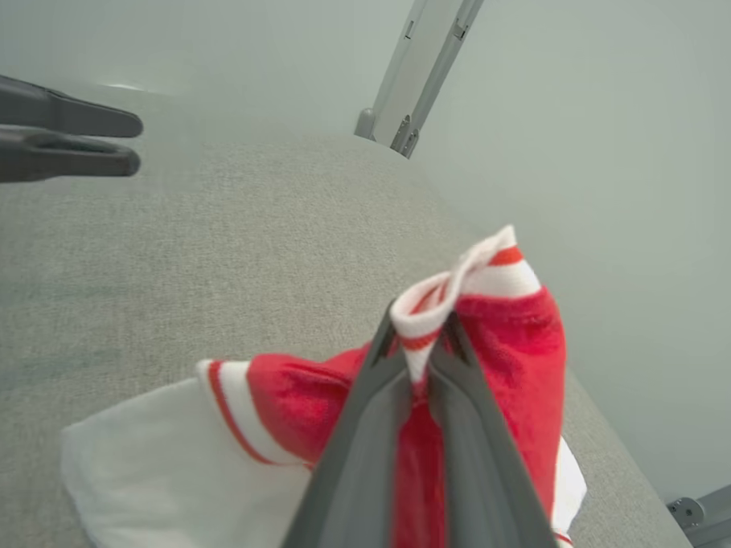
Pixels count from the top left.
Query: How far from the camera would you say pixel (683,154) is? Use a full sentence.
Result: The z-distance from the camera to pixel (683,154) is 506 mm.
Query: Which object has the greater depth, pixel (547,190) or pixel (167,184)? Use a full sentence.
Result: Looking at pixel (547,190) and pixel (167,184), the one further back is pixel (547,190).
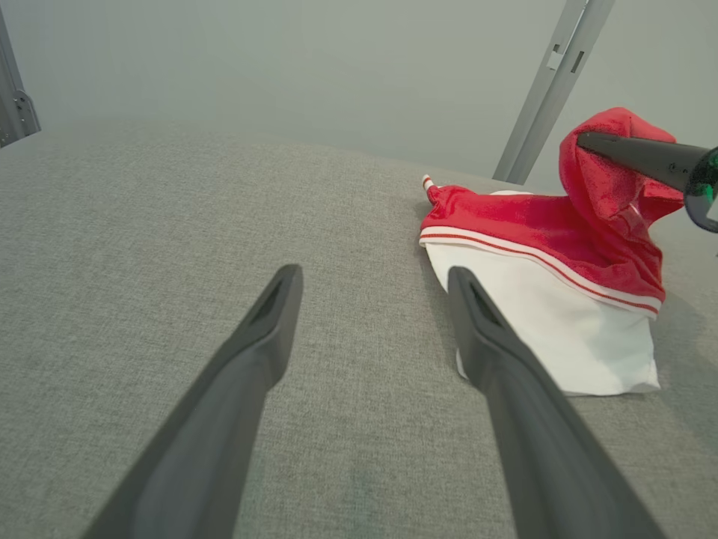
Query: How far from the camera would you say pixel (299,75) is? Use a full sentence.
Result: The z-distance from the camera to pixel (299,75) is 643 mm.
Query: Which object has the greater depth, pixel (445,184) or pixel (562,203)? Use a full sentence.
Result: Looking at pixel (445,184) and pixel (562,203), the one further back is pixel (445,184).
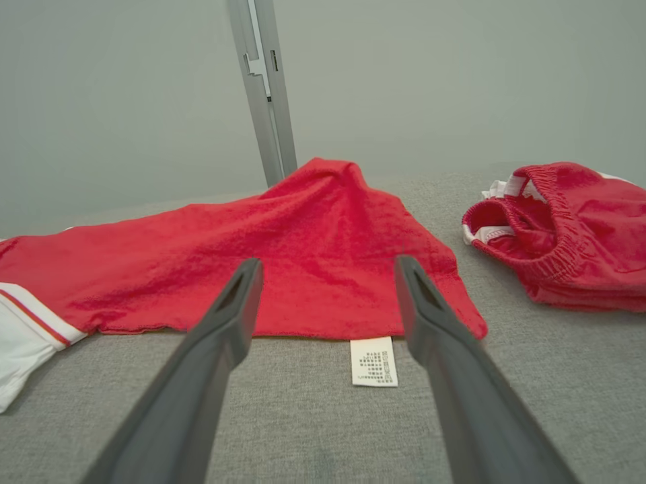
Query: How far from the camera would you say pixel (83,189) is? Use a full sentence.
Result: The z-distance from the camera to pixel (83,189) is 723 mm.
Query: Which object has the greater depth, pixel (187,262) or pixel (77,93)? Use a full sentence.
Result: Looking at pixel (187,262) and pixel (77,93), the one further back is pixel (77,93).
